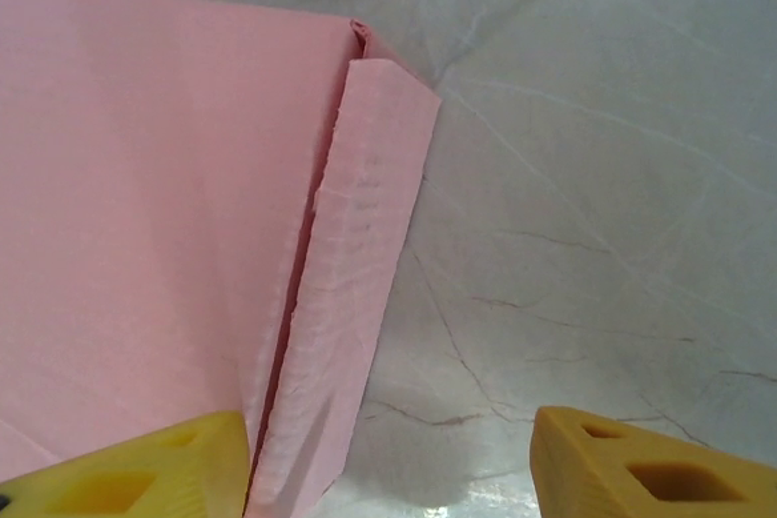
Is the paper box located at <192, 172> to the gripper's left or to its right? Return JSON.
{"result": "left"}

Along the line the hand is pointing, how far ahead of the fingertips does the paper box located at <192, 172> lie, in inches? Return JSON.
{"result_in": 1.1}

